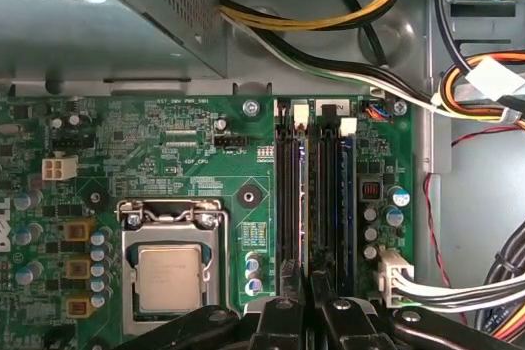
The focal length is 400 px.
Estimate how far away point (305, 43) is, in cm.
20.0
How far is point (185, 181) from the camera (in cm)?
19.3
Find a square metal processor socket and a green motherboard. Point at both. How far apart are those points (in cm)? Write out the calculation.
Square metal processor socket: pixel (169, 269), depth ≈ 18.7 cm
Green motherboard: pixel (118, 214), depth ≈ 18.8 cm
Difference in the image plane ≈ 3.6 cm
Depth difference = 18.8 − 18.7 = 0.1 cm
Total distance = √(difference in the image plane² + depth difference²) = √(3.6² + 0.1²) = 3.6 cm
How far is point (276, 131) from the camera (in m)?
0.189
